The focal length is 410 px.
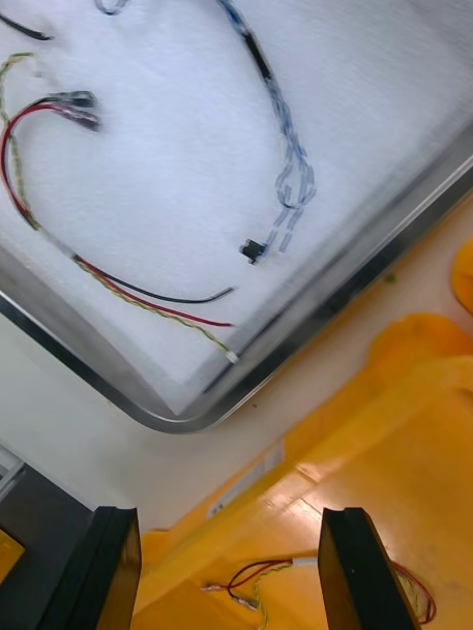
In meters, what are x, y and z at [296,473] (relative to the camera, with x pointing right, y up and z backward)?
(0.027, -0.072, -0.184)

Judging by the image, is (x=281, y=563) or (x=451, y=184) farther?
(x=281, y=563)

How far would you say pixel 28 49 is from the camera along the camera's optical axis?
0.193 meters

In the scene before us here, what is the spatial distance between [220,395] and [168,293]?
0.063m

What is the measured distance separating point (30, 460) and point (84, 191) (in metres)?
0.211

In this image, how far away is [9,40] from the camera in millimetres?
193

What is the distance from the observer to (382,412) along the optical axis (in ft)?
0.541

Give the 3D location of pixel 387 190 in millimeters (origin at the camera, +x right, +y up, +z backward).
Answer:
(70, 57, -190)

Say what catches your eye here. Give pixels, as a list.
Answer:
- twisted blue-and-white cable (295,161)

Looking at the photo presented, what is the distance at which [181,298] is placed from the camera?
22.7cm

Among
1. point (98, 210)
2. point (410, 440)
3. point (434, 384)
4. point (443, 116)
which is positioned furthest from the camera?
point (410, 440)

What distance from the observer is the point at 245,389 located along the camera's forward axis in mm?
214

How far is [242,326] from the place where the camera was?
0.737ft

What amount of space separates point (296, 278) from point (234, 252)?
35mm

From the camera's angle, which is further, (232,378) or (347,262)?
(232,378)

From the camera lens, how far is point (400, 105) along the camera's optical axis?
0.587 feet

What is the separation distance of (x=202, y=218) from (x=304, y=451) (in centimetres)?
12.4

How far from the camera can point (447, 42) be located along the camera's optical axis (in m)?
0.169
